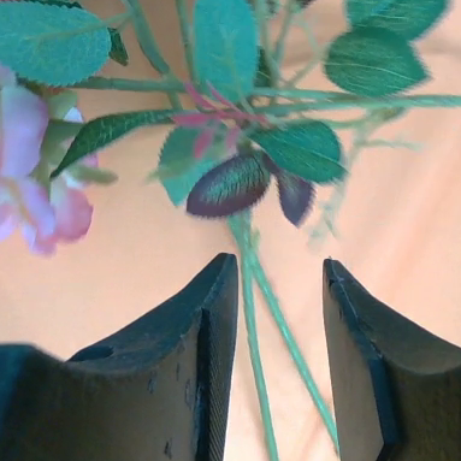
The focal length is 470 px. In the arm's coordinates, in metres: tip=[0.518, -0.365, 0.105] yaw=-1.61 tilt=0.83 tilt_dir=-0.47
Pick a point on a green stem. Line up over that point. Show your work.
Green stem: at (246, 242)
Spot straight below the gripper: (208, 225)
Gap right in the image ≈ 0.018 m
Gap up in the image ≈ -0.009 m
Image right, in the arm's axes = (cos(yaw), sin(yaw)) = (cos(-1.61), sin(-1.61)) = (-0.039, -0.999)
Image up, in the arm's axes = (-sin(yaw), cos(yaw)) = (0.999, -0.039)
Move = gap right × image right + gap up × image up = 0.018 × (-0.039, -0.999) + (-0.009) × (0.999, -0.039) = (-0.010, -0.018) m
New position = tip + move = (0.518, -0.365) + (-0.010, -0.018) = (0.508, -0.383) m
Distance to move = √((-0.010)² + (-0.018)²) = 0.021 m
Lined up already (within 0.02 m)? 0.021 ≥ 0.02, so no
